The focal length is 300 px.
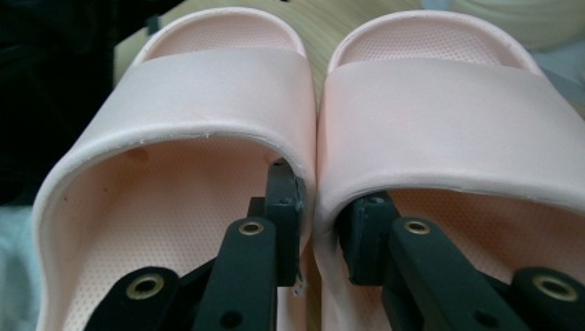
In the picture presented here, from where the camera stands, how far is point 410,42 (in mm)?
146

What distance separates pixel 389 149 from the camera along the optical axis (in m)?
0.077

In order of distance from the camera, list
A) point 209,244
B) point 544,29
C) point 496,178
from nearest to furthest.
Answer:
1. point 496,178
2. point 209,244
3. point 544,29

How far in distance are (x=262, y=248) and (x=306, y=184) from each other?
29 millimetres

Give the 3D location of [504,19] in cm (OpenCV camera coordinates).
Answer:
(12.7, -8.7, 17.7)

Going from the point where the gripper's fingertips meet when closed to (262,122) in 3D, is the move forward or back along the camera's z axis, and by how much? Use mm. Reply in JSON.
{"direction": "back", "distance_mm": 30}

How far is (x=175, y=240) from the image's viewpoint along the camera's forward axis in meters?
0.135

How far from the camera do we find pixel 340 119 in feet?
0.318

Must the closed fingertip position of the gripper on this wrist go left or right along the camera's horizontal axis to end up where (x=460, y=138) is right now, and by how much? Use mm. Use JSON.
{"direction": "right", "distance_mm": 33}

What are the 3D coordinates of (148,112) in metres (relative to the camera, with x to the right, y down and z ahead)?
(-0.040, -0.015, 0.083)

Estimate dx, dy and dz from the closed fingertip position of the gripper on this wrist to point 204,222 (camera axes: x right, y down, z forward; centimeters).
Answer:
(-5.1, 2.1, 3.2)

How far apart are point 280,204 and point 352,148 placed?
26 mm

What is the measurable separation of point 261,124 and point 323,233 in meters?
0.036

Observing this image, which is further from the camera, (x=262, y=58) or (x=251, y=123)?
(x=262, y=58)

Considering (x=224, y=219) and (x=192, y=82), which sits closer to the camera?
(x=192, y=82)

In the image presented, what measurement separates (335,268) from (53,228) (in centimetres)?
8.6

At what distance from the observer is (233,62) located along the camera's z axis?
10.1 centimetres

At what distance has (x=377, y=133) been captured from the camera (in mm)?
83

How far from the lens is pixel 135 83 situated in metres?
0.096

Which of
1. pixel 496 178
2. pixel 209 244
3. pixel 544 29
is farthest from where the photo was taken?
pixel 544 29

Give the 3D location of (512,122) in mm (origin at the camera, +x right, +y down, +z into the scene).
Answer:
(58, -11, 78)

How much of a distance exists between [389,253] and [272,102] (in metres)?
0.053

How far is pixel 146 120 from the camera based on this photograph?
8.0 centimetres

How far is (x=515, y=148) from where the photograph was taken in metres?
0.071

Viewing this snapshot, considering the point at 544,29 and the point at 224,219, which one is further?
the point at 544,29

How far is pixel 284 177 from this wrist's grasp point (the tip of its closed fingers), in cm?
2.9

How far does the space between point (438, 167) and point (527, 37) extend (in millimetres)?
176
